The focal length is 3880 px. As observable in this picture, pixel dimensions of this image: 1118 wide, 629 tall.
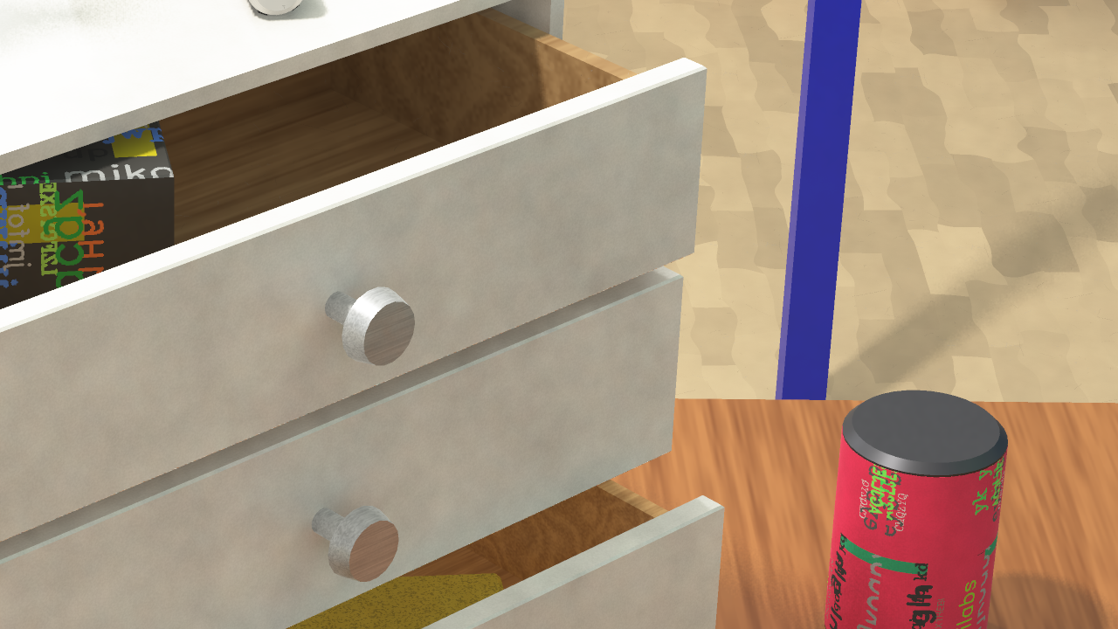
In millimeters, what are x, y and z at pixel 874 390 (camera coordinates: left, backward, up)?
(-274, -3359, -65)

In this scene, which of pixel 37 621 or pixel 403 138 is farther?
pixel 403 138

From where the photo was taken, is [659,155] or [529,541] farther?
[529,541]

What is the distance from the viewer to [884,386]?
11.041 feet

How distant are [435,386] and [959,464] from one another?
0.361m

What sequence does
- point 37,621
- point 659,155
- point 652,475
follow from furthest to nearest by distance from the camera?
1. point 652,475
2. point 659,155
3. point 37,621

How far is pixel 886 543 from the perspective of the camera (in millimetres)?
1718

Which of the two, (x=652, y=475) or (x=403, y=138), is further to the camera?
(x=652, y=475)

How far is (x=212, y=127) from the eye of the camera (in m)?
1.567

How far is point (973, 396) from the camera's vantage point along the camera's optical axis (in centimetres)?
335.7

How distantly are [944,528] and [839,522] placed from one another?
0.053 m

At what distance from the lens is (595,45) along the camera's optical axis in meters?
3.986

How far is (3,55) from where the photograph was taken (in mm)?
1411

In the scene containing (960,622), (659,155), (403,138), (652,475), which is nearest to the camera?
(659,155)

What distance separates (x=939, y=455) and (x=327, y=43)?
0.404 meters

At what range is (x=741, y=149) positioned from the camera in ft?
12.401

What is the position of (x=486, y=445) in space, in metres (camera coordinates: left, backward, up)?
(0.027, -1.452, -0.049)

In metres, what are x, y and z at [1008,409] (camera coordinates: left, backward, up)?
(-0.229, -1.974, -0.048)

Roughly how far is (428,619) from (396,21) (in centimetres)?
24.1

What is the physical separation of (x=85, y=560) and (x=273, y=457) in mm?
85

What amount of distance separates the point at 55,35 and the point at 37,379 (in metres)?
0.206

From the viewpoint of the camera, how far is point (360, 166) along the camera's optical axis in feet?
5.064

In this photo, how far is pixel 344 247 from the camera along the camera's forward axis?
53.08 inches
